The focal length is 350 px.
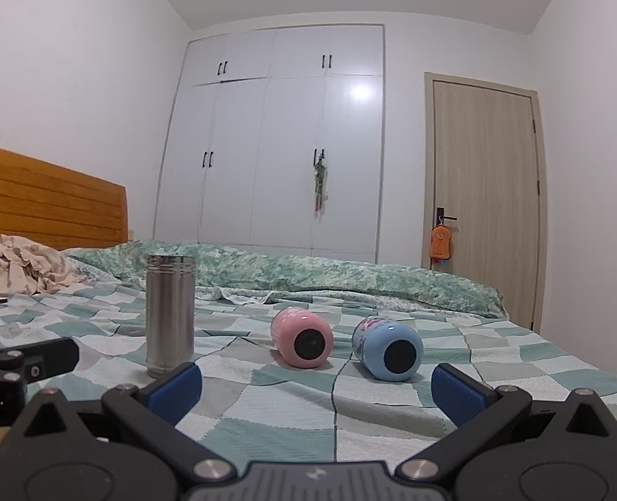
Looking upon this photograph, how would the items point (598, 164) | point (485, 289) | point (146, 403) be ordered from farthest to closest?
1. point (598, 164)
2. point (485, 289)
3. point (146, 403)

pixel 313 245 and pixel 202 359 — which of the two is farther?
pixel 313 245

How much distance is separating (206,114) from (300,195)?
1090 mm

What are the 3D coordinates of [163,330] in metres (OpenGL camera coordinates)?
(-0.169, -0.090, -0.379)

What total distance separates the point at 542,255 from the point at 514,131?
3.086 feet

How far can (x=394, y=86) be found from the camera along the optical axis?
93.91 inches

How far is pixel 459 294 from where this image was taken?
1.110 meters

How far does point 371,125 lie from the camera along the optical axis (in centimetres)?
239.8

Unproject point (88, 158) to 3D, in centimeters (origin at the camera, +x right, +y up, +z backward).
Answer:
(-138.9, 61.1, -187.1)

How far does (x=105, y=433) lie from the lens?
7.6 centimetres

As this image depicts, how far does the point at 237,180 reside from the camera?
2555 mm

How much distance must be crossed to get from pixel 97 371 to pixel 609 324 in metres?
2.076

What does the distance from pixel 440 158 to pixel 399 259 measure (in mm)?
774

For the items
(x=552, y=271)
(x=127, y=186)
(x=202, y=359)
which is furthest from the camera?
(x=127, y=186)

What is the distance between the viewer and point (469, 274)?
2.212 meters

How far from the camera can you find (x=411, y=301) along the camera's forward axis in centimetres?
108.1

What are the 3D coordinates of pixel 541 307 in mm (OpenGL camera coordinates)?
(1656, -373, -2090)

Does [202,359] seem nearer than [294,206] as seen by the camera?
Yes

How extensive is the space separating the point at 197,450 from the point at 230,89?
2.965m

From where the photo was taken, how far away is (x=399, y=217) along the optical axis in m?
2.327

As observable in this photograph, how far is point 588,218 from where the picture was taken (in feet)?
5.289

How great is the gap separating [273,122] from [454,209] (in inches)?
57.47

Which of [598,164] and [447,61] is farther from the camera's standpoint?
[447,61]
